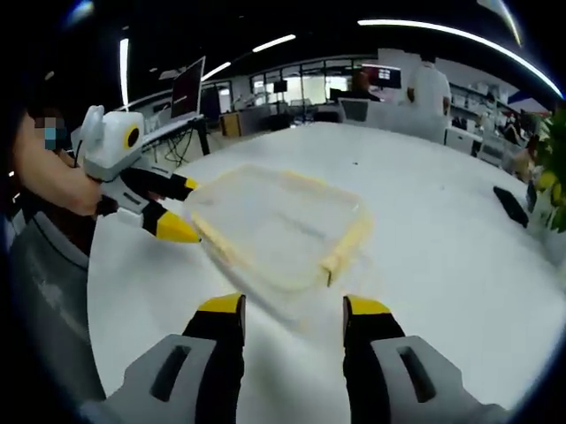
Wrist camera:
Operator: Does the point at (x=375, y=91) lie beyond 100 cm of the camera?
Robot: Yes.
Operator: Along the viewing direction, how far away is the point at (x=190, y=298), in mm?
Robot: ~159 mm.
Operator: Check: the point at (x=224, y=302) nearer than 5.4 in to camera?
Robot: Yes.
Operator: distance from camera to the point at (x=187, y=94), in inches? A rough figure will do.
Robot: ~22 in.
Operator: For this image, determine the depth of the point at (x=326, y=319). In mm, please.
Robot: ~138 mm.
